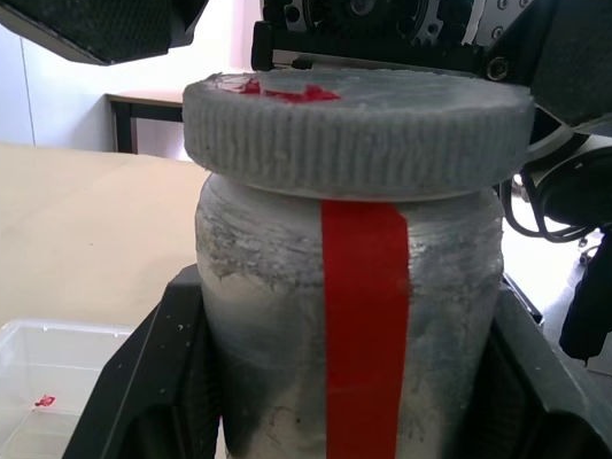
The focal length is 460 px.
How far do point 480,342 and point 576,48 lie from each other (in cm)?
4.8

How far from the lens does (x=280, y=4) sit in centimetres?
12.6

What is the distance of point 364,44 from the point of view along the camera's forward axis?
0.406ft

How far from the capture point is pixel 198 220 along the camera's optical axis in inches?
2.60

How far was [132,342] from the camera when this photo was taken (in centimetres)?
6.7

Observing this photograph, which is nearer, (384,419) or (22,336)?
(384,419)

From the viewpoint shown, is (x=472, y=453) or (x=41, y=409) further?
(x=41, y=409)

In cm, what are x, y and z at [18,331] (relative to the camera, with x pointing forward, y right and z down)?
(23.9, -15.6, 5.5)

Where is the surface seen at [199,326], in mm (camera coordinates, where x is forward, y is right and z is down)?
(67, -16, 15)

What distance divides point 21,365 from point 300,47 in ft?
0.708

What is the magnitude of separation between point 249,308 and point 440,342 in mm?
25

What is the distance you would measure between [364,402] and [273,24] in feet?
0.353

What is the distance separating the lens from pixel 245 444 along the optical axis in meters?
0.071

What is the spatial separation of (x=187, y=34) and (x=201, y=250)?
0.196ft

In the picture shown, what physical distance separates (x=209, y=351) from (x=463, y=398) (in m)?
0.038

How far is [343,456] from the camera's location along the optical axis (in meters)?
0.063

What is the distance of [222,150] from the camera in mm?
58

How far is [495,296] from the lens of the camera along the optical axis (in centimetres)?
6.5

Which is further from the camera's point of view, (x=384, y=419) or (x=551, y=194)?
(x=551, y=194)

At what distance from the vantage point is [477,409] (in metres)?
0.069

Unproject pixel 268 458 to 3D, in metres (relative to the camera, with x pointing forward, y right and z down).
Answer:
(0.068, -0.006, 0.035)
